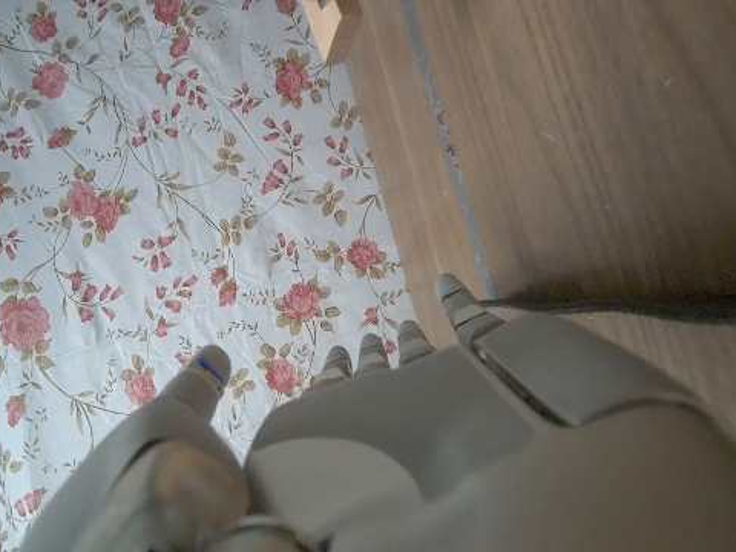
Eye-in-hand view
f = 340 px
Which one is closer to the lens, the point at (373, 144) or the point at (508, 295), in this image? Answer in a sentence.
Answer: Between the point at (373, 144) and the point at (508, 295), the one that comes first in depth is the point at (508, 295).
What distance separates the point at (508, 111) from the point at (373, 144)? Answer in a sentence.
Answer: The point at (373, 144) lies at a distance from the point at (508, 111) of about 33.9 centimetres.
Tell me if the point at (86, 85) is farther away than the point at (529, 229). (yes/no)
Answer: Yes
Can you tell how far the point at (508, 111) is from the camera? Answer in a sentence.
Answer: The point at (508, 111) sits 20.1 centimetres from the camera.
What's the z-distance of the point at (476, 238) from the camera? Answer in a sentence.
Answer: The point at (476, 238) sits 27.7 centimetres from the camera.
